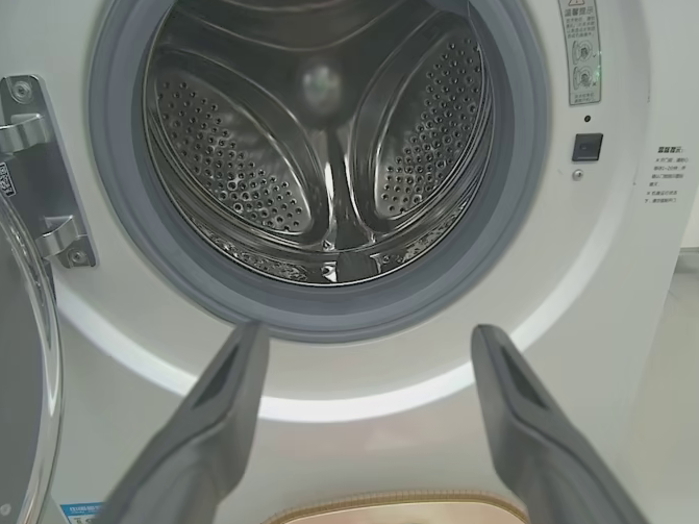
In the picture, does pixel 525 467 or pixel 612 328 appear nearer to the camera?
pixel 525 467

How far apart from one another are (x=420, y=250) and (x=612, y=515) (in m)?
0.361

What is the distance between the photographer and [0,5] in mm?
303

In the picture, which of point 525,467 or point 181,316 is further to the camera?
point 181,316

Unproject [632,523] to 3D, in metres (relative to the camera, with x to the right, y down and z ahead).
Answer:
(0.035, 0.033, 0.062)

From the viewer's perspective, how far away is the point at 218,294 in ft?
1.369

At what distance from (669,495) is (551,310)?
0.387 m

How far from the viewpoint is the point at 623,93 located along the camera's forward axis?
34.9cm

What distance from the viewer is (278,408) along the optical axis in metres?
0.460

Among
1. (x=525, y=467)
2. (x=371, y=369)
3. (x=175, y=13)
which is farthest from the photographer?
(x=371, y=369)

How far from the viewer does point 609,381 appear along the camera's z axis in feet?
1.507

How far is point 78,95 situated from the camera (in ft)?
1.111

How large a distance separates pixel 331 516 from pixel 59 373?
1.028 ft

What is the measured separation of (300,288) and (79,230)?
0.174 meters

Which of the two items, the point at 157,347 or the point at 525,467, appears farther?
the point at 157,347

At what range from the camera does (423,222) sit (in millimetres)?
411

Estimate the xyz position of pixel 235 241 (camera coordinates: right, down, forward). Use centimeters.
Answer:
(-9.2, -1.6, 42.8)

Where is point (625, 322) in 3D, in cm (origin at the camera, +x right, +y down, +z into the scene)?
(23.8, 5.3, 42.8)

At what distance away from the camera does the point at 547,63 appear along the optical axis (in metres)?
0.343

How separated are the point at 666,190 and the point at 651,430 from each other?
489 mm

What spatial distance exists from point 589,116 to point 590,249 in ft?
0.354

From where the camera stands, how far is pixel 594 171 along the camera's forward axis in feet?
1.246

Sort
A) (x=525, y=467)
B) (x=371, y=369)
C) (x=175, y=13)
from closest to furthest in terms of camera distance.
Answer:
(x=525, y=467)
(x=175, y=13)
(x=371, y=369)
